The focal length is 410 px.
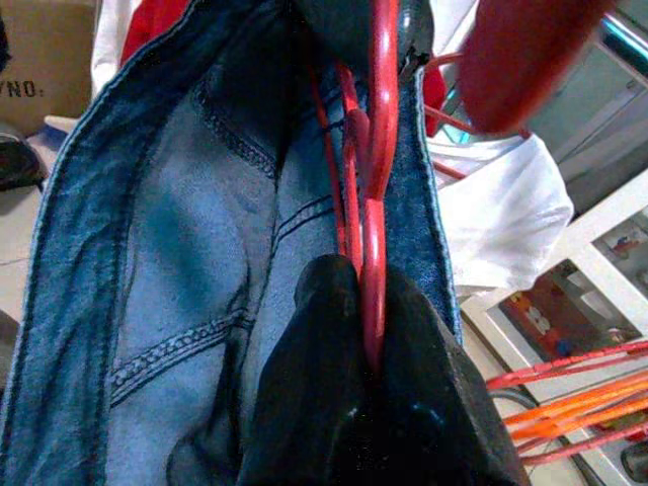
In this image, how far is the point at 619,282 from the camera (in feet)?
2.87

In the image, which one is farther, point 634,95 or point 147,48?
point 634,95

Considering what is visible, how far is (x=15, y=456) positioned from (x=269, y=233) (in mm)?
120

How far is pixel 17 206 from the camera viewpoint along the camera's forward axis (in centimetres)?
95.6

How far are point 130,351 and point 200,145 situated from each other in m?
0.09

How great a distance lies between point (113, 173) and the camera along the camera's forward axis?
162 millimetres

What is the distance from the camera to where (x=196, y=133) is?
0.17 m

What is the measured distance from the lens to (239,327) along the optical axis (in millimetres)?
178

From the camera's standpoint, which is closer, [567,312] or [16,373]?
[16,373]

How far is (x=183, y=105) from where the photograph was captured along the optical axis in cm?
16.3

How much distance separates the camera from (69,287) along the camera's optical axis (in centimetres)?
15.5

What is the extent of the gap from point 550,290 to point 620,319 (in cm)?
15.3

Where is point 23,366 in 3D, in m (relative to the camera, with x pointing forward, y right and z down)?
(0.142, -0.106, 0.045)

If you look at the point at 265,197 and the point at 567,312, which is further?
the point at 567,312

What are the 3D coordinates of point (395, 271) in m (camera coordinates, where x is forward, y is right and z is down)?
(0.080, 0.014, 0.007)

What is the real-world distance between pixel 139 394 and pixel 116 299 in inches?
1.52

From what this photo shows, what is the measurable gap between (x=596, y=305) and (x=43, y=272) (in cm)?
109.2

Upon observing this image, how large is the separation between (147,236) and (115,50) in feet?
1.86

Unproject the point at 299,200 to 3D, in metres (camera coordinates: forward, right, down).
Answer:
(0.172, -0.010, -0.015)

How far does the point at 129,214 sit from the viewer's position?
16.9 centimetres

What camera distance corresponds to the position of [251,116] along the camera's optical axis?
0.18 metres
